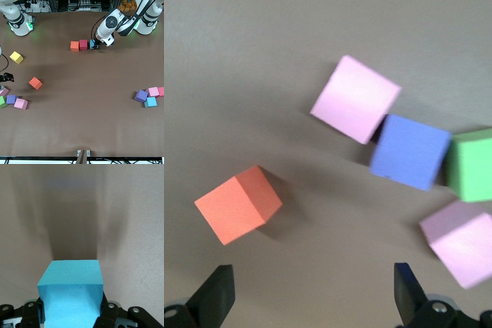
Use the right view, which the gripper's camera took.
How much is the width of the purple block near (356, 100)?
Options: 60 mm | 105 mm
60 mm
